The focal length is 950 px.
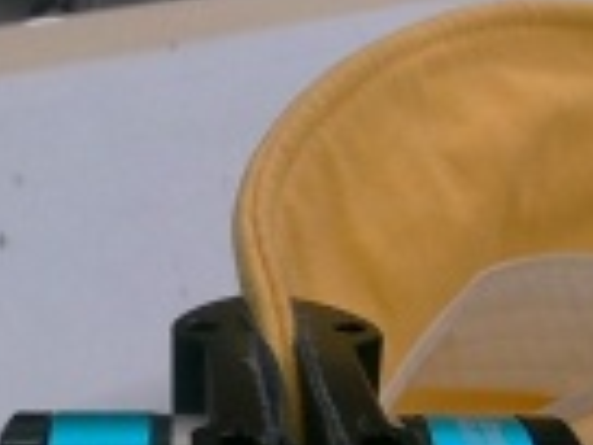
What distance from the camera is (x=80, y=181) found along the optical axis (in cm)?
31.8

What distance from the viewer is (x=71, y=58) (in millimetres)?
385

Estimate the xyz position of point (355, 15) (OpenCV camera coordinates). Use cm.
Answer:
(2.5, -9.5, 46.2)

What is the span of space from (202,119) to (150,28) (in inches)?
3.48

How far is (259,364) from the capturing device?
0.10 m

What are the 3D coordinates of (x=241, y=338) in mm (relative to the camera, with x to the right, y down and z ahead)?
(-6, 13, 105)

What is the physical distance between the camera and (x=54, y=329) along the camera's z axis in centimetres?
25.9

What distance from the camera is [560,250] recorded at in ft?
0.70

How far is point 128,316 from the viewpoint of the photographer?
269mm

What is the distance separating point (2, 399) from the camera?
0.769 ft

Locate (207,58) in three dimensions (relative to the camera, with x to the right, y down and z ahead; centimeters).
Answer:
(-3.8, -6.7, 40.3)

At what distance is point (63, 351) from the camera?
0.830 ft

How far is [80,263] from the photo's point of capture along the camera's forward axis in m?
0.28
